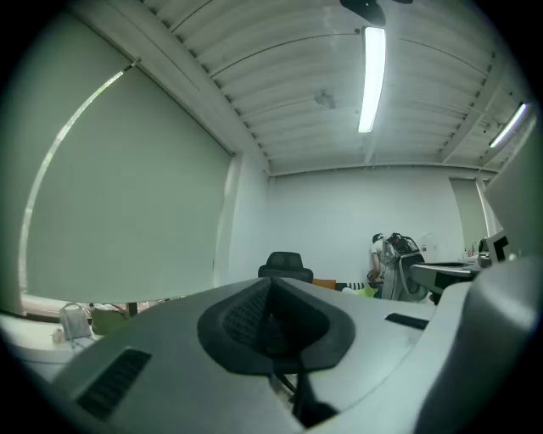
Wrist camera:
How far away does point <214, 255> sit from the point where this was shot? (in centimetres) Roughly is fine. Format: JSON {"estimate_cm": 160}
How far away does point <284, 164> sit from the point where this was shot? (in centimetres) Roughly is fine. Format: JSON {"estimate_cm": 269}
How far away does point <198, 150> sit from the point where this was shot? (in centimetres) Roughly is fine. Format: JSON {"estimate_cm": 135}
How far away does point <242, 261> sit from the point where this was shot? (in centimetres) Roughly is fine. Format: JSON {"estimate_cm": 177}
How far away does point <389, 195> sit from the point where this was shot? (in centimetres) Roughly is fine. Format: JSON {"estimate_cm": 194}
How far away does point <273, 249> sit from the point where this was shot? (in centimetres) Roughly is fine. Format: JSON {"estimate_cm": 249}
